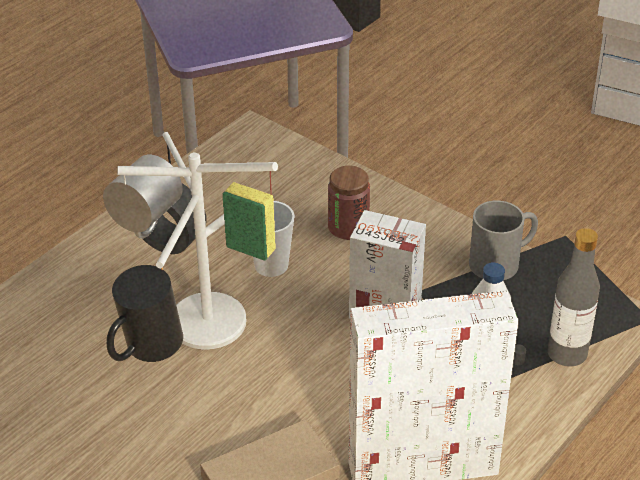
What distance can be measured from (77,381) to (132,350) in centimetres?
24.0

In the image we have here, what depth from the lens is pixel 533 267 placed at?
7.095 feet

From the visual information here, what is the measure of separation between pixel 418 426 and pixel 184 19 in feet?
5.51

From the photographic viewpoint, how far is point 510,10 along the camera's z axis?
406.7cm

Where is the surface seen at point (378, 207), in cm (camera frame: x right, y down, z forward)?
(9.8, -5.5, 227.7)

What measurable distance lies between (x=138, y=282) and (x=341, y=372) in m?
0.39

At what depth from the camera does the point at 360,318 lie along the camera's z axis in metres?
1.66

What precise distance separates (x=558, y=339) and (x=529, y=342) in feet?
0.23

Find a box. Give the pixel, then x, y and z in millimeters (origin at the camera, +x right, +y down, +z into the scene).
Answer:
(385,260), at (95, 30, 1974)

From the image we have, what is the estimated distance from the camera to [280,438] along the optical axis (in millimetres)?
1866

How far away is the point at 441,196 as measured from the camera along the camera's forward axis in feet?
11.20

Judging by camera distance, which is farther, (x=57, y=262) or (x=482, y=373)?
(x=57, y=262)

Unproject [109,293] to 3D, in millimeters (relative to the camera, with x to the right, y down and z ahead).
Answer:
(-330, 84, 2124)

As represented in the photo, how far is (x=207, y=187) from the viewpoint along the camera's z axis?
231.9 centimetres

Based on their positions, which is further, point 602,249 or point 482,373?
point 602,249

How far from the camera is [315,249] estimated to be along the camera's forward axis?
219.9 cm

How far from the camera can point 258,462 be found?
6.019ft

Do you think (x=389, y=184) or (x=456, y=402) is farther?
(x=389, y=184)
